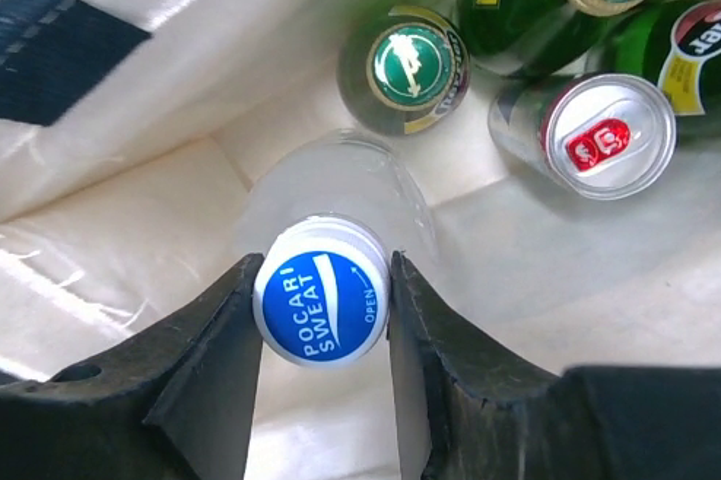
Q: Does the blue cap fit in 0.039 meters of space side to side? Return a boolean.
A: True
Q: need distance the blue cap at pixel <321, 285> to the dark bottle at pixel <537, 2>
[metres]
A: 0.158 meters
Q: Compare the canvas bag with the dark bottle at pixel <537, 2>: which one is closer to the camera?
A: The canvas bag
